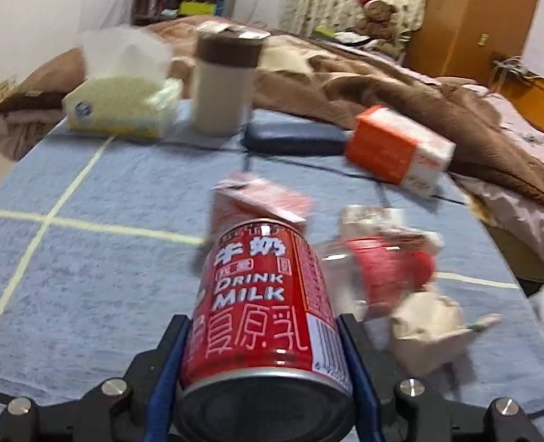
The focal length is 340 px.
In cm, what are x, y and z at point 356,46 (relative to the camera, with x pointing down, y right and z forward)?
(-124.6, 60.1, 211.9)

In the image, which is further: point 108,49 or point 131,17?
point 131,17

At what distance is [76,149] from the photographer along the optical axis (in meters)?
0.331

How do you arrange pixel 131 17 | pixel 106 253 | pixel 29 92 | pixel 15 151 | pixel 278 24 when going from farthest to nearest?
1. pixel 278 24
2. pixel 131 17
3. pixel 15 151
4. pixel 29 92
5. pixel 106 253

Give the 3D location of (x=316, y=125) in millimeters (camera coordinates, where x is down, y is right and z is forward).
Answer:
(-130, 61, 444)

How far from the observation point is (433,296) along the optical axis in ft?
0.764

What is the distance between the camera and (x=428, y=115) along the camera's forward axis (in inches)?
28.62

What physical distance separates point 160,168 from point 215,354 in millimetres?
284

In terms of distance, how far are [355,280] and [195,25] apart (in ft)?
4.903

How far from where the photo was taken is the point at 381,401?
0.222ft

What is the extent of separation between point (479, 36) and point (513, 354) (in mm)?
2161

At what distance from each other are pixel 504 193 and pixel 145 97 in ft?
2.591

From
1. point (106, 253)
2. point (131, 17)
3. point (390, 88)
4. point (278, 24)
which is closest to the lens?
point (106, 253)

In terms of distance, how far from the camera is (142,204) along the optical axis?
280 mm

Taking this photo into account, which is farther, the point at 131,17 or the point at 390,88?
the point at 131,17

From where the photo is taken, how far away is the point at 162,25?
3.661 feet

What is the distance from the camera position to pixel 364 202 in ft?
1.187

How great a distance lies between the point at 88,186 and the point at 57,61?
1.906 feet

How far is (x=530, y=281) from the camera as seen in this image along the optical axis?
30.53 inches

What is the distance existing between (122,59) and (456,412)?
44.0cm

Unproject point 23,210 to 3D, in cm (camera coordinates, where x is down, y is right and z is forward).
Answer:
(-1.2, -21.9, 23.9)

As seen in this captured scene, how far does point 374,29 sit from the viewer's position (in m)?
2.216

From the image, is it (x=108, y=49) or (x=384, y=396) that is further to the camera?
(x=108, y=49)
